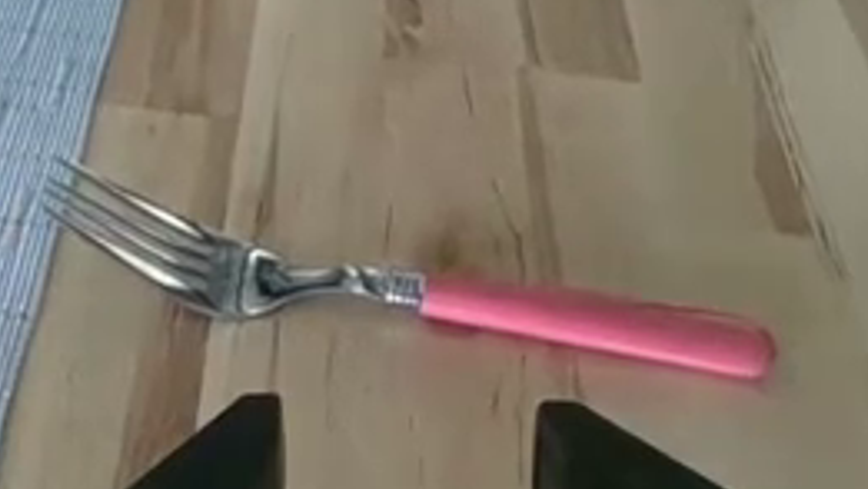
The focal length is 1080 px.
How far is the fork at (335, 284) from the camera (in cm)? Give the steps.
Actual span: about 19.0 cm
Opposite edges: (58, 221), (745, 378)
Span in the image = sqrt((745 - 58)^2 + (378 - 221)^2) = 705 px
Distance from the camera = focal length * actual span / span in the image = 1080 * 19.0 / 705 = 29.1 cm
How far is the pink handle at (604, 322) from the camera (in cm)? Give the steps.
Actual span: about 9.3 cm
Opposite edges: (428, 289), (774, 354)
Span in the image = sqrt((774 - 428)^2 + (354 - 289)^2) = 352 px
Distance from the camera = focal length * actual span / span in the image = 1080 * 9.3 / 352 = 28.5 cm
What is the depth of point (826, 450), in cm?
27.6
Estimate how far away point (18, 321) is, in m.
0.272
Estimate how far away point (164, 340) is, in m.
0.273
